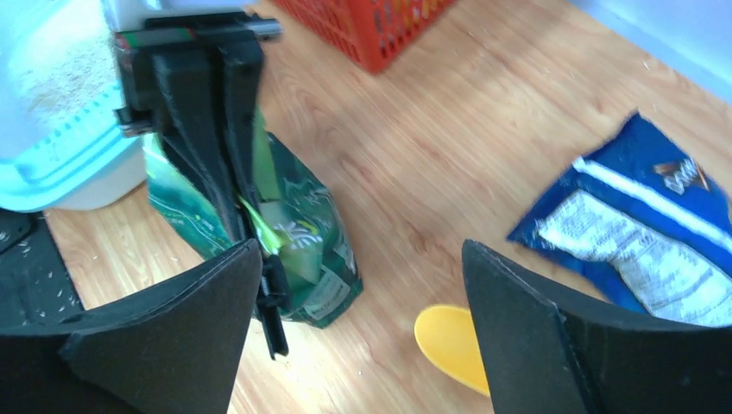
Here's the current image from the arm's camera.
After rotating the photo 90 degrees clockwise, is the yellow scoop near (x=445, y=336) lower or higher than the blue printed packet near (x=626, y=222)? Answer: higher
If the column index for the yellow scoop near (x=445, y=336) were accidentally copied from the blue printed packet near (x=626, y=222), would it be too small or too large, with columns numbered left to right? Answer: too large
